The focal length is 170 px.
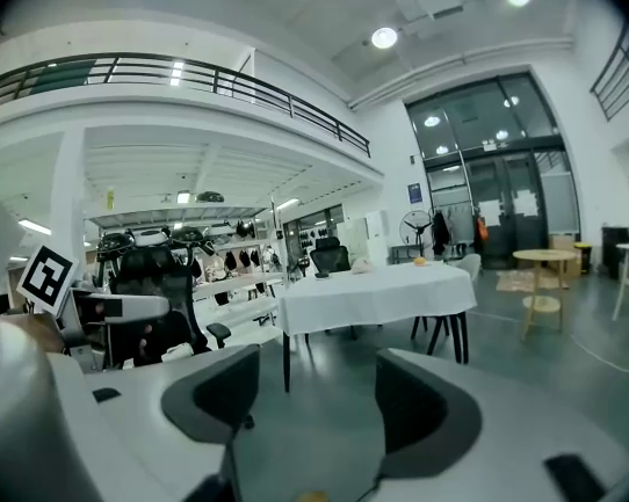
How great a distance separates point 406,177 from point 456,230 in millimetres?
1677

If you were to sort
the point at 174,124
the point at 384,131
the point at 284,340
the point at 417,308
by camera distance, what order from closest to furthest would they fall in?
the point at 417,308
the point at 284,340
the point at 174,124
the point at 384,131

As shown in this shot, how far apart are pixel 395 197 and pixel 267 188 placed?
3146 millimetres

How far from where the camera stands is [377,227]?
164.52 inches

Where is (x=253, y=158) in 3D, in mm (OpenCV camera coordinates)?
(-997, -1548, 2655)

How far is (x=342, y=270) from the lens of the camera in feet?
7.252

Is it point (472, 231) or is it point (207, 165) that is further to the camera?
point (472, 231)

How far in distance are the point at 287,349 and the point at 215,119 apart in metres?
2.308

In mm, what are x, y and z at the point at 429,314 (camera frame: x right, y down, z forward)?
(624, 335, 807)

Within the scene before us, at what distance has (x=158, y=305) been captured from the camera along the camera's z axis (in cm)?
14.9

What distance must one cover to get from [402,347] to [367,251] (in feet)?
10.513

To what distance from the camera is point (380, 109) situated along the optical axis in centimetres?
397.1

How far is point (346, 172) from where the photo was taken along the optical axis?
3273 mm

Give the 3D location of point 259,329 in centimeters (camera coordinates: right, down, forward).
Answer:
(-79.6, 112.9, 230.0)

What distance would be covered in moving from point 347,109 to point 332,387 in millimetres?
5776

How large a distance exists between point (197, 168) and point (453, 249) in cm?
529.4

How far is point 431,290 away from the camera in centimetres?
81.3

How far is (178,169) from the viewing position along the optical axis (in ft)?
7.504

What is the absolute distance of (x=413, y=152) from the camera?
3634mm

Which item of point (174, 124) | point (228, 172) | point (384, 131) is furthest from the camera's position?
point (384, 131)

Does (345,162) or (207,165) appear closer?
(207,165)

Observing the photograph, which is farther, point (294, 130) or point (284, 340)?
point (294, 130)

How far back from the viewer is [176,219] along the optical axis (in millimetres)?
1774
